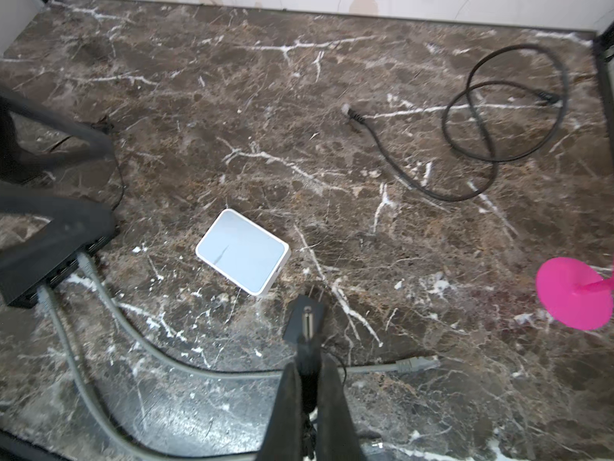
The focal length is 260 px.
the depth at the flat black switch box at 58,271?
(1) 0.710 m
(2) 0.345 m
(2)

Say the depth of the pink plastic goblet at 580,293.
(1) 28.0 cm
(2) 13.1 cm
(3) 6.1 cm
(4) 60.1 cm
(1)

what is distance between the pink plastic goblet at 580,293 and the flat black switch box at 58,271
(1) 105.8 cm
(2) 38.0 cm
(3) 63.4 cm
(3)

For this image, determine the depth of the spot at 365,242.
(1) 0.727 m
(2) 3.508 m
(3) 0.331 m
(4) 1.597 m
(3)

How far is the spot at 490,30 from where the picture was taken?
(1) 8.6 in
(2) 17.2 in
(2)

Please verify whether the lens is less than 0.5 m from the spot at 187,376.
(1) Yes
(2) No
(1)

